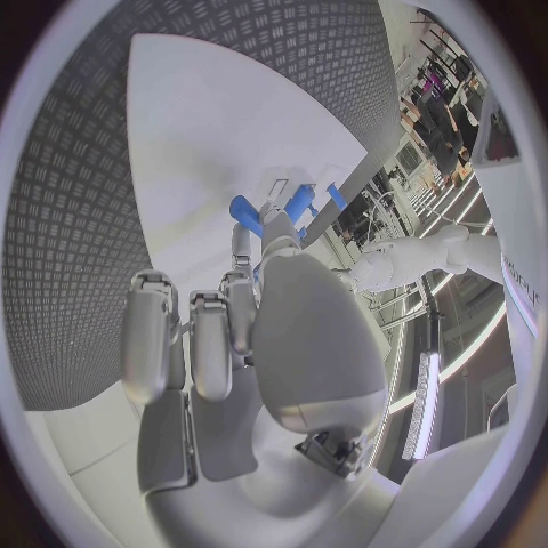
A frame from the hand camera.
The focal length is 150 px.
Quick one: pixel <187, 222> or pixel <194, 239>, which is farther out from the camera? pixel <194, 239>
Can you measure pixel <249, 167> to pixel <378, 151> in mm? 415
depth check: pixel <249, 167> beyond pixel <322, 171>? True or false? false
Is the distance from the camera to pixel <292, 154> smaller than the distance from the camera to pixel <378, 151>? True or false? true
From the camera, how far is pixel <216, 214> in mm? 134
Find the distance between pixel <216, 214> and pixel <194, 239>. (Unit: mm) 30
